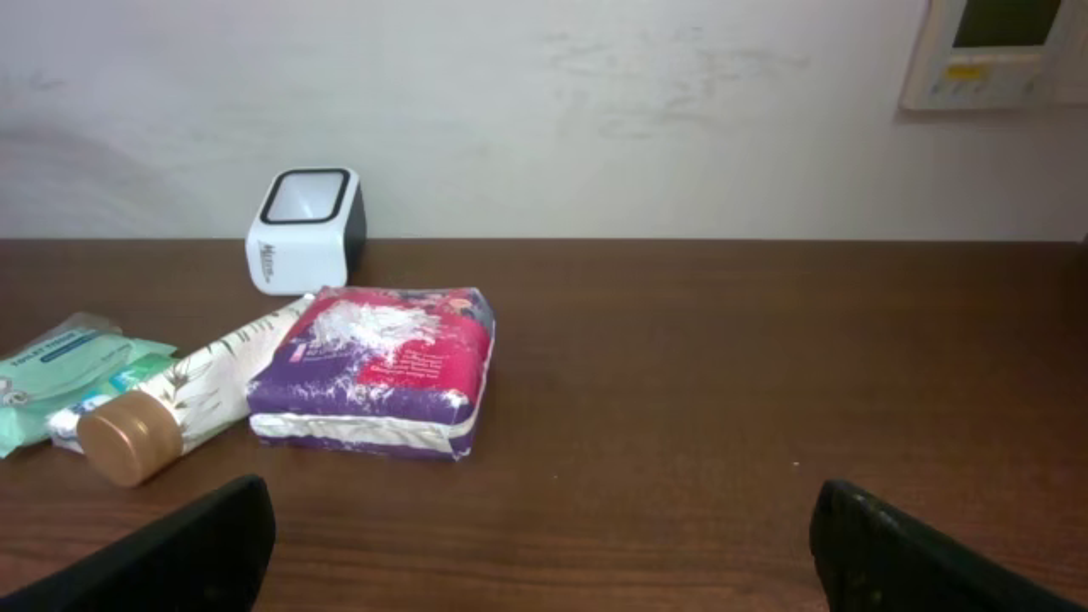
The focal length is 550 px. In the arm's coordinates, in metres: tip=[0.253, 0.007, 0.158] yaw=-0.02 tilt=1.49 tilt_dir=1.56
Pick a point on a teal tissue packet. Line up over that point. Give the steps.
Teal tissue packet: pixel (55, 371)
Where the gripper would land: below the image
Offset right in the image ≈ -0.309 m
Offset up in the image ≈ 0.210 m
Image right, in the arm's axes = (cos(yaw), sin(yaw)) = (cos(-0.02), sin(-0.02)) = (1.000, -0.020)
Image up, in the arm's axes = (-sin(yaw), cos(yaw)) = (0.020, 1.000)
Move = offset right × image right + offset up × image up = -0.309 × (1.000, -0.020) + 0.210 × (0.020, 1.000) = (-0.305, 0.216) m
Goal = tip + move = (0.253, 0.007) + (-0.305, 0.216) = (-0.052, 0.223) m
Distance to move = √((-0.305)² + 0.216²) = 0.374 m
Lined up before moving (within 0.02 m)? 0.374 ≥ 0.02, so no
